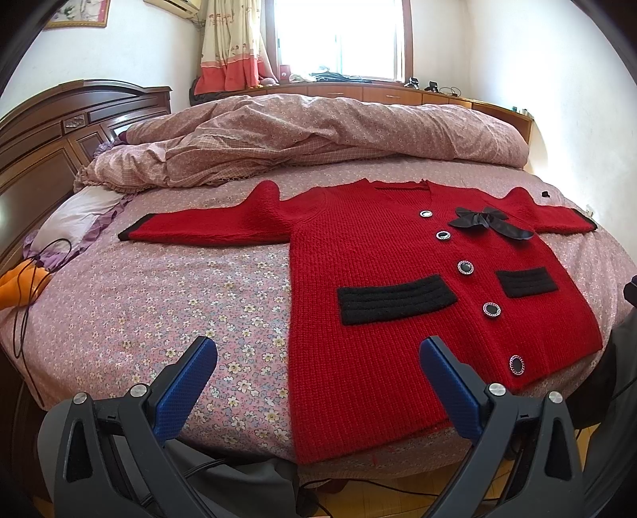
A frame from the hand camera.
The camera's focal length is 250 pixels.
Q1. How far does the point at <178, 357> lie from the point of view of this shot (mm)? A rough figure will do. Spell it out.
A1. One hundred ninety-one millimetres

Q2. In terms of distance to the camera, which is greater: the point at <445, 146> or the point at <155, 248>?
A2. The point at <445, 146>

Q3. Which is closer to where the photo was taken from, the point at <153, 259> or the point at <291, 462>?
A3. The point at <291, 462>

Q4. dist the point at <178, 357> to the point at <445, 146> (mm)? A rough figure will do. Spell it out.
A4. Eight hundred twenty-one millimetres

Q5. Compute the norm of the vector from the point at <291, 462> to the point at <155, 248>. Report lengths in mm. A rough figure will do. Spell it out.
A5. Three hundred seventy-one millimetres

